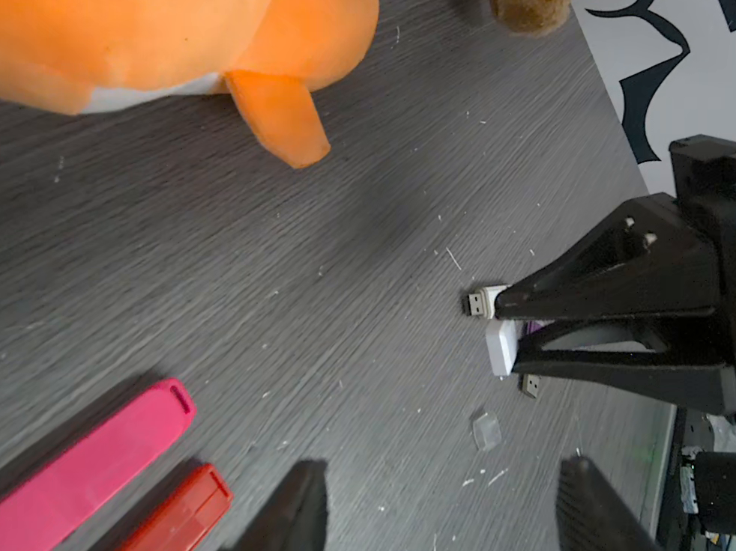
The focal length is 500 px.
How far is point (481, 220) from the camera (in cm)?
34.0
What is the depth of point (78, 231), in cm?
16.5
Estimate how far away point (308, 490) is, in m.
0.085
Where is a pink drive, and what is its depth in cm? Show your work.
Position in the image: (38, 514)
Edge pixels: (65, 451), (106, 500)
Apparent size = √((106 − 65)² + (500 − 451)²) = 64 px
Real size ≈ 1.8 cm
Distance = focal length × real size ÷ apparent size = 500 × 1.8 ÷ 64 = 14.1 cm
